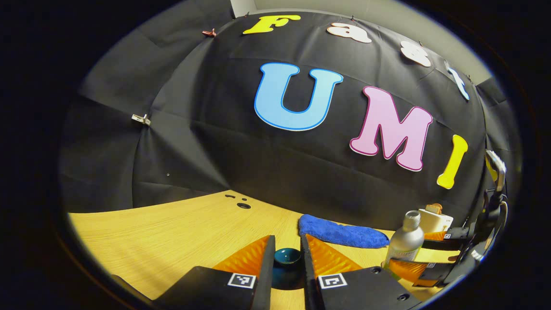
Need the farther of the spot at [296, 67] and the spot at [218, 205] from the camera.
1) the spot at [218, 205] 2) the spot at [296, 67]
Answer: 2) the spot at [296, 67]
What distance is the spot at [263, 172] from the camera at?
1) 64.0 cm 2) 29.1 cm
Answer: 1) 64.0 cm
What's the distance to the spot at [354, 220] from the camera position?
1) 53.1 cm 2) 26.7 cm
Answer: 1) 53.1 cm
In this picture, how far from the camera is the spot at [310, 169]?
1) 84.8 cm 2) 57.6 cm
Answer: 2) 57.6 cm
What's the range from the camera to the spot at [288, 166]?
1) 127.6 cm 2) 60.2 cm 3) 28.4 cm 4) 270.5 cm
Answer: 2) 60.2 cm
